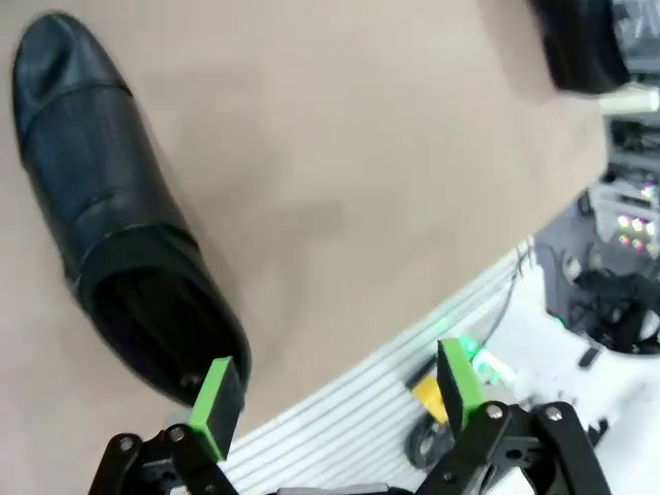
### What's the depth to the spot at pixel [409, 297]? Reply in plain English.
In camera coordinates, the spot at pixel [409, 297] has a depth of 13.9 in.

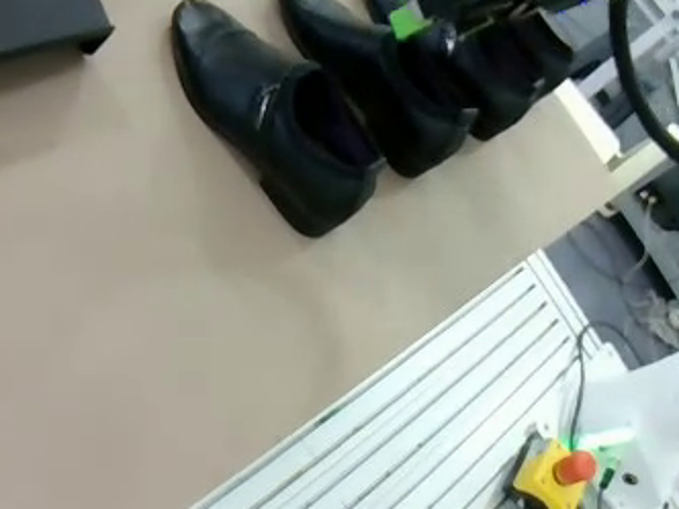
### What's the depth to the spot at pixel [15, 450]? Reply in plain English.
In camera coordinates, the spot at pixel [15, 450] has a depth of 18.0 in.

